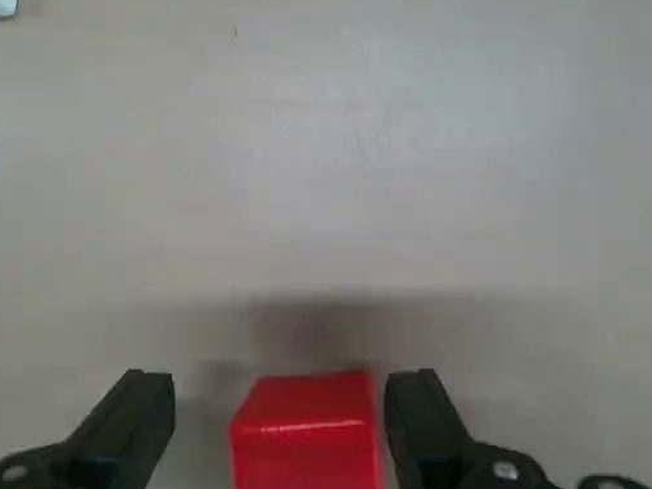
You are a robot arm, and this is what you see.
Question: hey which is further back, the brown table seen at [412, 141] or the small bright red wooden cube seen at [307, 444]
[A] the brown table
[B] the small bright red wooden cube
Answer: A

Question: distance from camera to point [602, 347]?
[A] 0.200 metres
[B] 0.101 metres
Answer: A

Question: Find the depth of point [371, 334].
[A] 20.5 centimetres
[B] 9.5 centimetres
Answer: A

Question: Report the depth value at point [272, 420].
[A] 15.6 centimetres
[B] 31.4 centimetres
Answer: A

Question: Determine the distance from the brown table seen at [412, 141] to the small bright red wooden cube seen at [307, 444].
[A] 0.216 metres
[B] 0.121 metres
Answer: B

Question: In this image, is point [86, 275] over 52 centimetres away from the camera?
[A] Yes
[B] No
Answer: B

